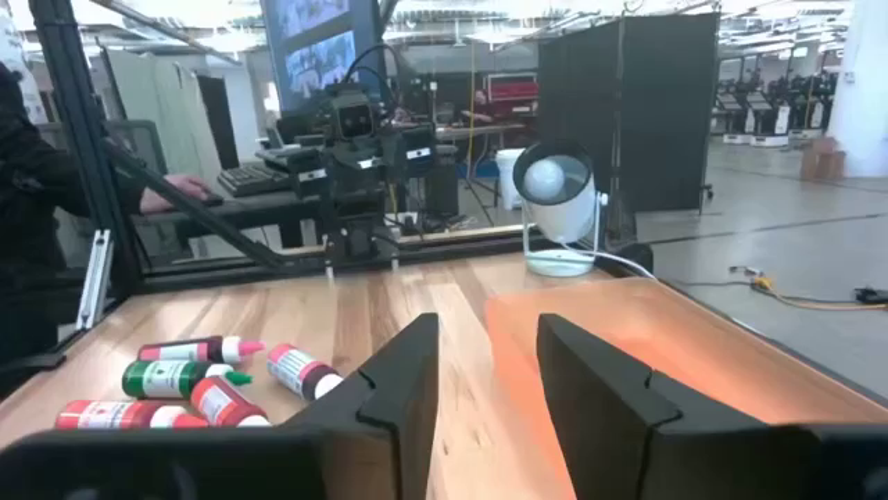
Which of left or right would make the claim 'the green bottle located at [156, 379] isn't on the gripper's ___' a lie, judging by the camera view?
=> left
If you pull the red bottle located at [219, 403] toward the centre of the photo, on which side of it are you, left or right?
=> right
